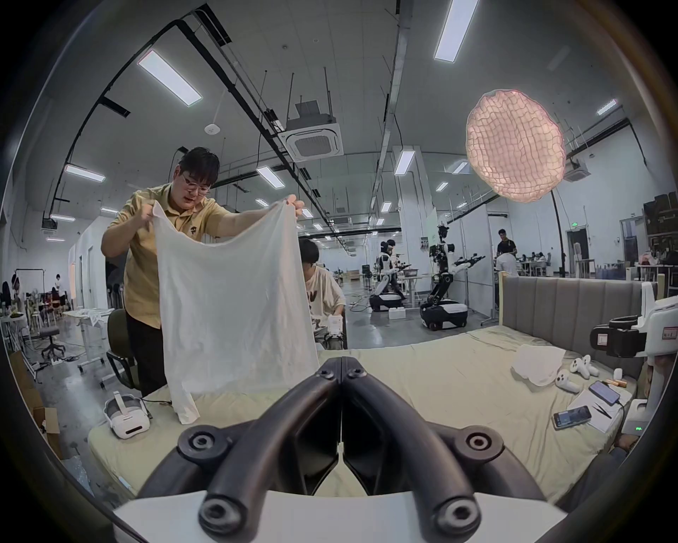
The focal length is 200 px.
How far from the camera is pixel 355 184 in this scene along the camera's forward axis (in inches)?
289.09

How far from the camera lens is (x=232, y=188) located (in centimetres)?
646.8

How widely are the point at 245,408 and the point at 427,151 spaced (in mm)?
8108

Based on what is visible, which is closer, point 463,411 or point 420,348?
point 463,411

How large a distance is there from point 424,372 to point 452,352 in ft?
0.85

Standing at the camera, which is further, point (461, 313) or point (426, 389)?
point (461, 313)

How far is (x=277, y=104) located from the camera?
142.09 inches

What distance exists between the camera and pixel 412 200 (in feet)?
19.80

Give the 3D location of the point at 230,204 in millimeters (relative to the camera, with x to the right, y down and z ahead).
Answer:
(-4093, -2511, 6518)

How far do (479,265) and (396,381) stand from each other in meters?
2.95

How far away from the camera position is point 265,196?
24.021ft

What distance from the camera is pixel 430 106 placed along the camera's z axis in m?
3.68

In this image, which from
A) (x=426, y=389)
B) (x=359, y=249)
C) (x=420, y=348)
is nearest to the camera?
(x=426, y=389)

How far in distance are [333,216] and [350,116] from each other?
4.22 meters

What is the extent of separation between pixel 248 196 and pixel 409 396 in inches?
323.41

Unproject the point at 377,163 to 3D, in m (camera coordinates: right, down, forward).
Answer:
(1.360, -3.856, 6.406)

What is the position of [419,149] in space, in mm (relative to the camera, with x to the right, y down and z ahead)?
(2780, -4285, 5784)

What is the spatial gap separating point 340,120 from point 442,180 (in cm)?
441.1

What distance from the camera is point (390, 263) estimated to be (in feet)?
14.10

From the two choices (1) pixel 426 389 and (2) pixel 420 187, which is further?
(2) pixel 420 187

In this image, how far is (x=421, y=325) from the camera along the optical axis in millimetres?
2967

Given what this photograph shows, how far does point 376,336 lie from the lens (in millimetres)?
2810

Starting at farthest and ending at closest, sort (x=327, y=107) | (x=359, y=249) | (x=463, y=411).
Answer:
(x=359, y=249) > (x=327, y=107) > (x=463, y=411)
